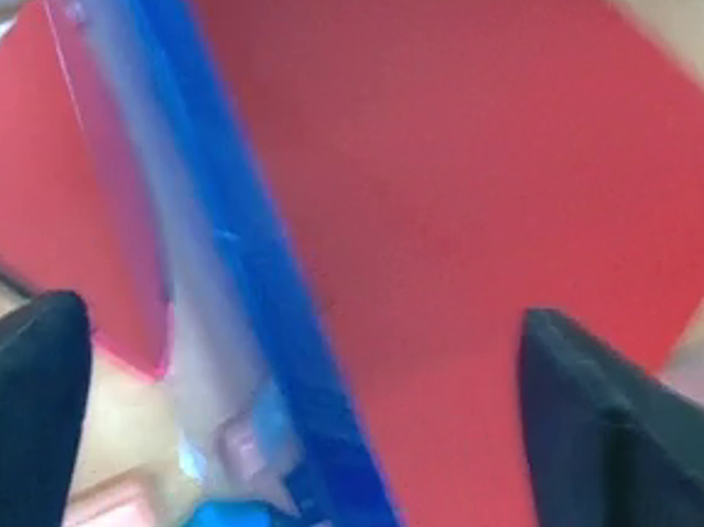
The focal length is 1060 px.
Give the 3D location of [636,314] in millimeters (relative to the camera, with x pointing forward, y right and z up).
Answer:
(467, 125, -22)

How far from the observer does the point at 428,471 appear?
44.7 centimetres

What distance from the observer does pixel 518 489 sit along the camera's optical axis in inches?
18.23

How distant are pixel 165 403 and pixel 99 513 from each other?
4.9 cm

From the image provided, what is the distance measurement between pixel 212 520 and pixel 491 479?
0.120 m

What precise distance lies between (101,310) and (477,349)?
15.6 cm

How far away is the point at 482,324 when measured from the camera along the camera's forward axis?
445 millimetres

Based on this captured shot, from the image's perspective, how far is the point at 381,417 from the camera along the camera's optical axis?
437 millimetres

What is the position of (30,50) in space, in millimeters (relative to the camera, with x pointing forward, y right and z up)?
(376, -117, 78)

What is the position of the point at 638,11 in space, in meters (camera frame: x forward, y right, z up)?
(0.473, 0.130, 0.115)

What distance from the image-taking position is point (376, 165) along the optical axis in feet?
1.380

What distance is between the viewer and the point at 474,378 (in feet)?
1.470

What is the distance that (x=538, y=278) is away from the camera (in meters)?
0.450

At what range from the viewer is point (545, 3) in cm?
43.2

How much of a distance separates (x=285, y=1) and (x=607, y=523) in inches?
12.64

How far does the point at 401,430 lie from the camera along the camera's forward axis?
1.446ft

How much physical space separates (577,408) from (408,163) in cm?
30.9
